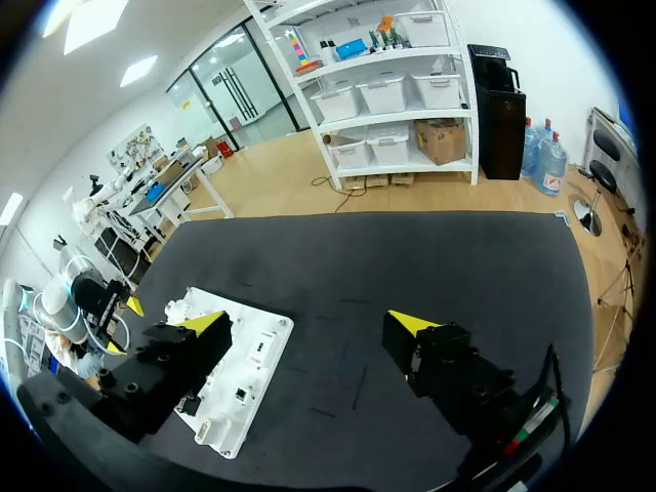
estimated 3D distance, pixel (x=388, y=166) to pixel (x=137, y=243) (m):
2.97
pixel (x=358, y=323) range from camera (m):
0.26
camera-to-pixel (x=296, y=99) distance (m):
2.65
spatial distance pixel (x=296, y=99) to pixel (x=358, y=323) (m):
3.22
